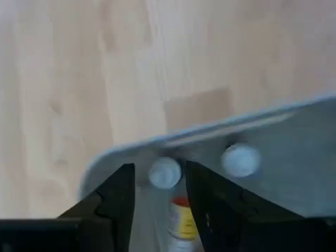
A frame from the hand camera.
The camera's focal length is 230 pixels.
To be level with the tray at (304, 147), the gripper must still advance 3 cm.
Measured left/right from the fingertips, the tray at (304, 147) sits 9 cm right.
